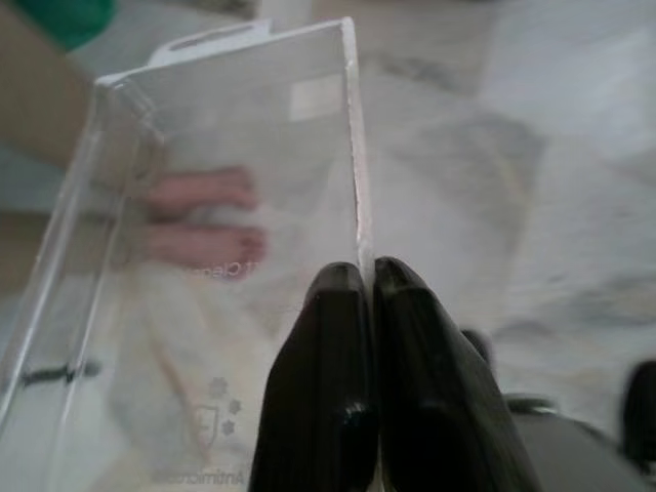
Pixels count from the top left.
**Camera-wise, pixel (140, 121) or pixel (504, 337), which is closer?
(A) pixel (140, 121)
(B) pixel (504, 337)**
(A) pixel (140, 121)

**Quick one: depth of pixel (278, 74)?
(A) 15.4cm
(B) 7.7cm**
(A) 15.4cm

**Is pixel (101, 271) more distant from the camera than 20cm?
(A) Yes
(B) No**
(B) No

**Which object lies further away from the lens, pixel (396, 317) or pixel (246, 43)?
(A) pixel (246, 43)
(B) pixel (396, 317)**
(A) pixel (246, 43)

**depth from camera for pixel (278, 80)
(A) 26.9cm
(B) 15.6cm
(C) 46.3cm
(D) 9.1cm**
(B) 15.6cm

